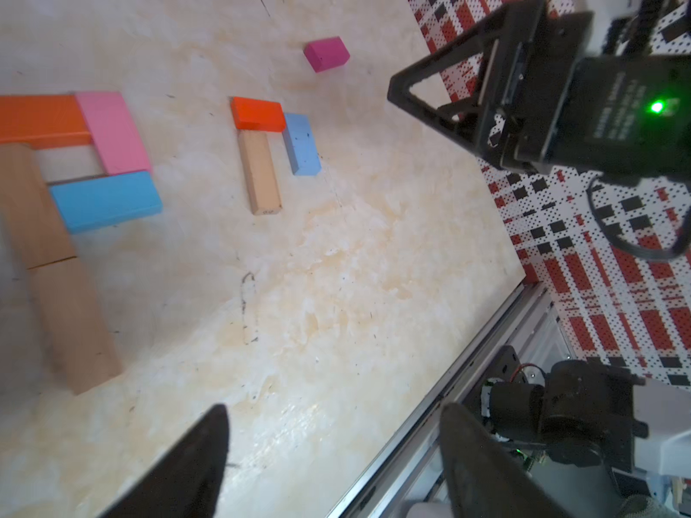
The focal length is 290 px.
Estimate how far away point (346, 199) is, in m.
0.343
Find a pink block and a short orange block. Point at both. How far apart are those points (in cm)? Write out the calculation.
Pink block: pixel (115, 134), depth ≈ 21.2 cm
Short orange block: pixel (258, 115), depth ≈ 28.9 cm
Offset across the image ≈ 9.7 cm
Depth offset = 28.9 - 21.2 = 7.7 cm
Total distance = √(offset across the image² + depth offset²) = √(9.7² + 7.7²) = 12.4 cm
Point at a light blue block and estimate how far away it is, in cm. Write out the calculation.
Pixel: (100, 202)
Edge pixels: (101, 177), (111, 224)
Apparent size = √((111 - 101)² + (224 - 177)²) = 48 px
True size ≈ 3.1 cm
Distance from the camera = focal length · true size / apparent size = 290 · 3.1 / 48 = 18.7 cm
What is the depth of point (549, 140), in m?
0.159
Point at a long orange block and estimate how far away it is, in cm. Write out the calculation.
Pixel: (42, 121)
Edge pixels: (18, 96), (19, 143)
Apparent size = √((19 - 18)² + (143 - 96)²) = 47 px
True size ≈ 3.1 cm
Distance from the camera = focal length · true size / apparent size = 290 · 3.1 / 47 = 19.1 cm
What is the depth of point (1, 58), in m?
0.198
